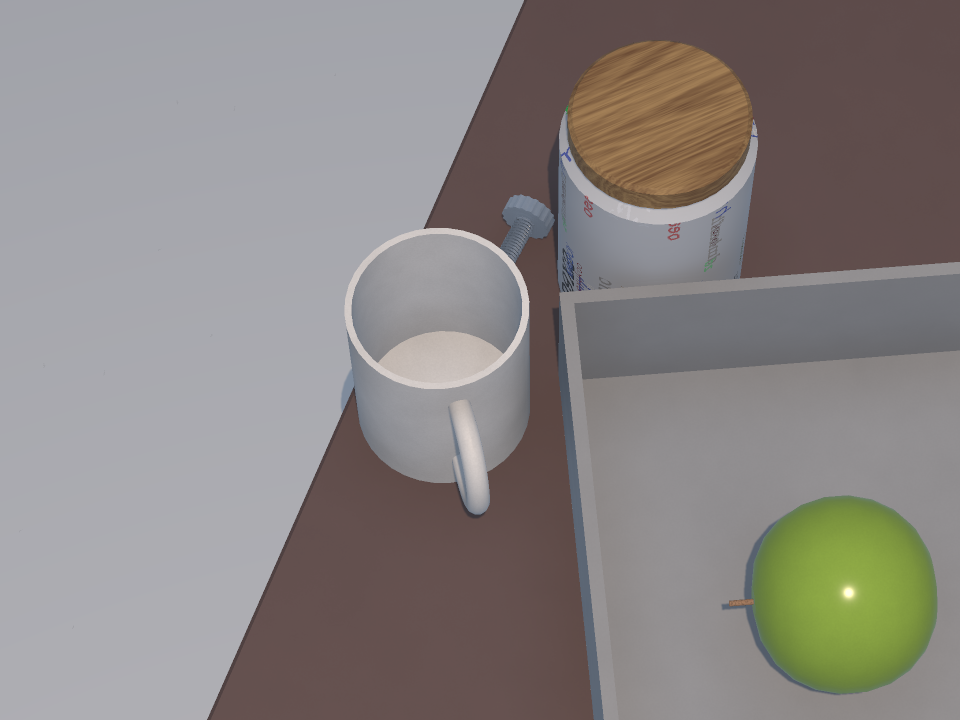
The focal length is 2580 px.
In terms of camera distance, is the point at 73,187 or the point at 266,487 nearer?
the point at 266,487

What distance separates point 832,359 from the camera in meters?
1.183

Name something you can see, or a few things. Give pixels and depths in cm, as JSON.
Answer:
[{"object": "jar", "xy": [654, 170], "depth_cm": 107.4}]

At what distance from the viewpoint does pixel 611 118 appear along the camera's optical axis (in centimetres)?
108.7

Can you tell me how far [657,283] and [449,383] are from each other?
0.363ft

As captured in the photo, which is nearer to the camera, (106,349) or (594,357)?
(594,357)

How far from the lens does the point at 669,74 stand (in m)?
1.097

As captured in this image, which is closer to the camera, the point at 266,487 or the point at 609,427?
the point at 609,427

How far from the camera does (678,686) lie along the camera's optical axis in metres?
1.111

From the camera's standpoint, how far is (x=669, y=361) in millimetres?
1173

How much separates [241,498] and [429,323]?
0.690m

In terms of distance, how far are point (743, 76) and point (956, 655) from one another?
315mm

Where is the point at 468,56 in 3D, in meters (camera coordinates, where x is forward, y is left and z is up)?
(2.028, 0.009, 0.239)

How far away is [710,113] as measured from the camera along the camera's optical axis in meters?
1.087

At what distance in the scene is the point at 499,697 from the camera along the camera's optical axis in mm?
1113

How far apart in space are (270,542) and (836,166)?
2.339ft

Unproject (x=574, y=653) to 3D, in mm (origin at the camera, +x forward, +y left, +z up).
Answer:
(1122, -41, -128)

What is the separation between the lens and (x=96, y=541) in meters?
1.837
